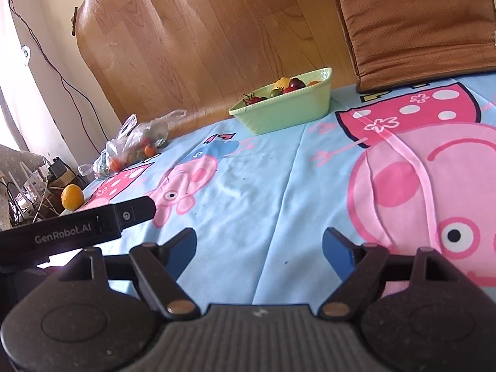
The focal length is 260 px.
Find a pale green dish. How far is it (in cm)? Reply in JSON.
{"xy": [285, 109], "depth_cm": 37.5}
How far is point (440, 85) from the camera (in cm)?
30.5
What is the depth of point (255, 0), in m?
0.47
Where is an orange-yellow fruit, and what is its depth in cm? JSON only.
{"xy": [72, 196], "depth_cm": 51.5}
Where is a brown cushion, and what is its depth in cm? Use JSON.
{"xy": [422, 26], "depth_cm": 39.6}
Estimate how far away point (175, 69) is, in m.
0.64
